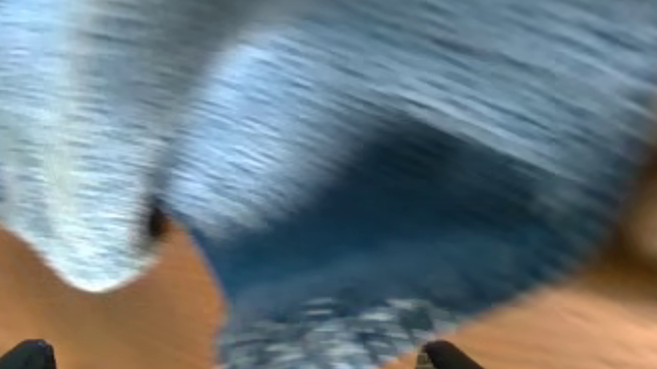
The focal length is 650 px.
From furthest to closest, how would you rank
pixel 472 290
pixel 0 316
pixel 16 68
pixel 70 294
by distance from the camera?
pixel 0 316
pixel 70 294
pixel 16 68
pixel 472 290

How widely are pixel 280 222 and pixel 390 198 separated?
30mm

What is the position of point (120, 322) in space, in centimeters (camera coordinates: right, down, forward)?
(-8.7, 5.8, 26.4)

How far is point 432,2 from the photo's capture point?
88 mm

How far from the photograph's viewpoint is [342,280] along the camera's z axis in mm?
112

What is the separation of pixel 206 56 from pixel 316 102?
0.076 ft

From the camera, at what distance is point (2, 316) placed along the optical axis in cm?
47.4

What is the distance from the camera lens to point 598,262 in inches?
3.79

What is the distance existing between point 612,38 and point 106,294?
225mm

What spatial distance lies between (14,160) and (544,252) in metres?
0.173

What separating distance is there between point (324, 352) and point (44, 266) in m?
0.238

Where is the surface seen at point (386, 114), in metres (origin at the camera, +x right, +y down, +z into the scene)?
(0.009, -0.011, 0.102)

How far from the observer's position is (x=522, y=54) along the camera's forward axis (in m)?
0.084

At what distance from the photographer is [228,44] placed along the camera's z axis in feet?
0.372

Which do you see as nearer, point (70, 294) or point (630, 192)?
point (630, 192)

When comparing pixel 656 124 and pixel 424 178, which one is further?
pixel 424 178

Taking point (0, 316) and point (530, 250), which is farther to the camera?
point (0, 316)

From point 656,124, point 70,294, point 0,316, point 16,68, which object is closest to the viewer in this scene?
point 656,124

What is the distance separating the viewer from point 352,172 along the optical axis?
114mm

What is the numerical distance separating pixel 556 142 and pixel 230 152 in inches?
2.59

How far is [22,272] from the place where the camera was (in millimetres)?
342

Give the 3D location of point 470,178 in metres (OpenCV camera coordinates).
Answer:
(0.020, -0.001, 0.099)

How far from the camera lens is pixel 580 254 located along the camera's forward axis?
3.75 inches
